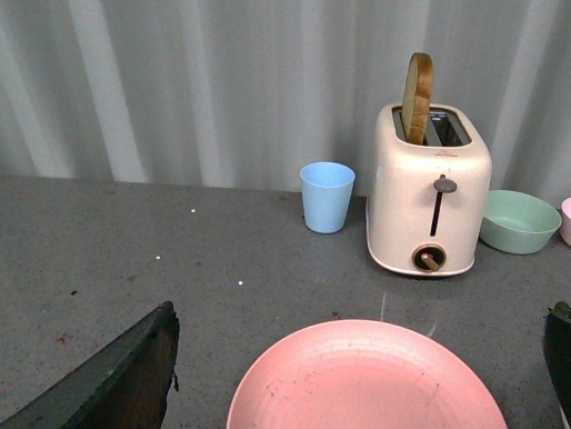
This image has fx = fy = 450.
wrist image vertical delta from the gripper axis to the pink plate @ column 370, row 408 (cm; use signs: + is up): -27.8
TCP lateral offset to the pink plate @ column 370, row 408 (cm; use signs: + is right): 3.8
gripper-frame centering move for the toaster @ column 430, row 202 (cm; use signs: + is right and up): 11.6, -15.7
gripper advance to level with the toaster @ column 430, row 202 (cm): 36.6
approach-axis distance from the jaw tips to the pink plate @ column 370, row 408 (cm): 18.9
